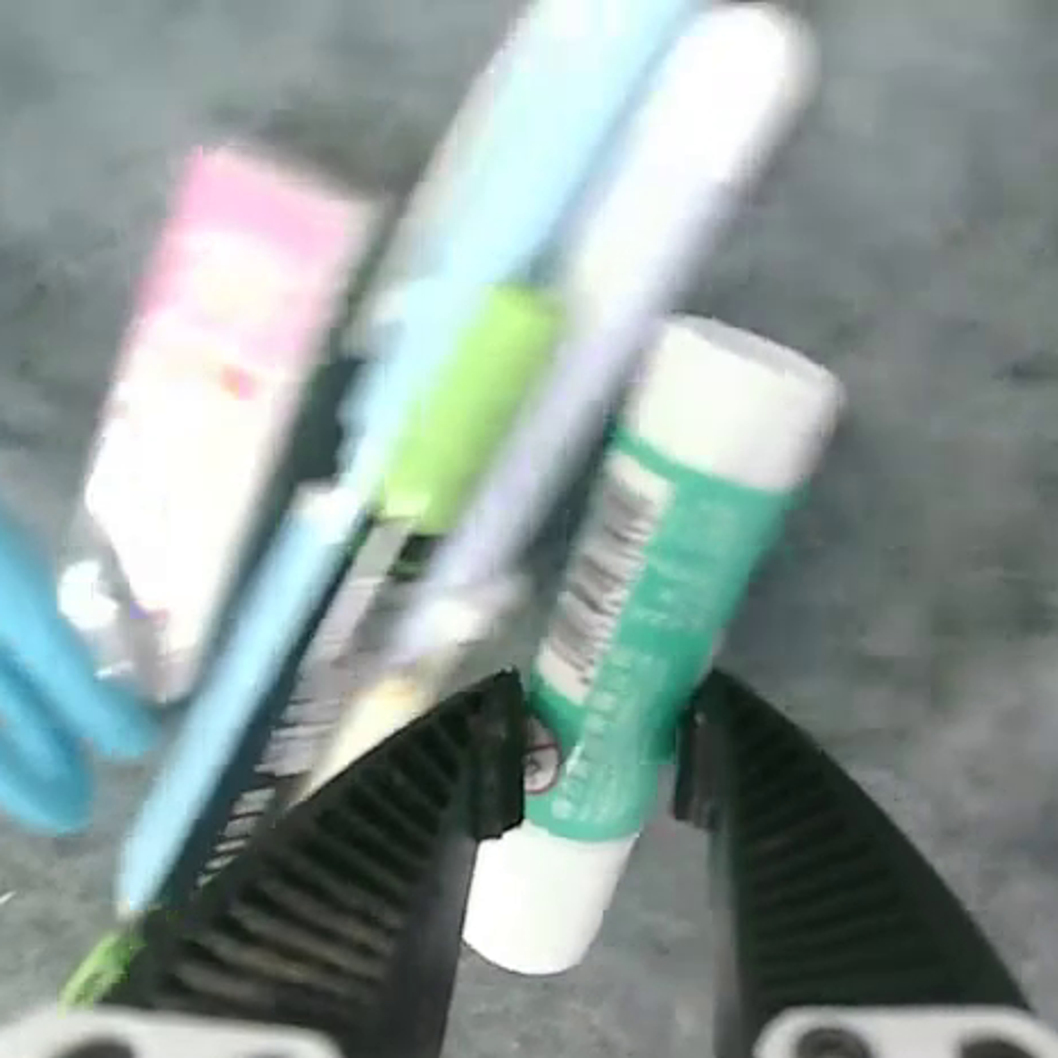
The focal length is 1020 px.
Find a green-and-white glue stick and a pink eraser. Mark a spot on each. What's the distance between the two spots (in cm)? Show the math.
Green-and-white glue stick: at (672, 524), depth ≈ 10.7 cm
Pink eraser: at (194, 387), depth ≈ 10.1 cm
Gap across the image ≈ 4.9 cm
Depth gap = 10.7 − 10.1 = 0.6 cm
Total distance = √(gap across the image² + depth gap²) = √(4.9² + 0.6²) = 4.9 cm
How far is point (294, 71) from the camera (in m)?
0.105
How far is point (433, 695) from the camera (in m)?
0.120
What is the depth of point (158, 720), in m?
0.134
